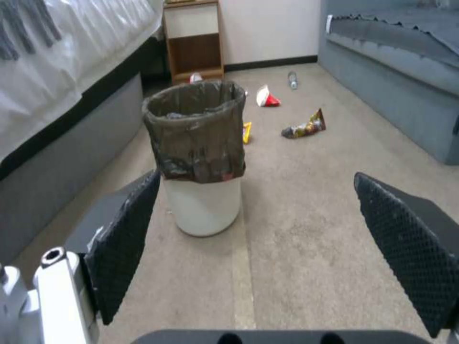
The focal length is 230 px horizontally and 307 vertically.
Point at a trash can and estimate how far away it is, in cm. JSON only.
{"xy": [193, 121], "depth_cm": 46.1}
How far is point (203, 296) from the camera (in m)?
0.47
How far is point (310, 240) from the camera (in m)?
0.57
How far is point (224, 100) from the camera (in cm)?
64.3
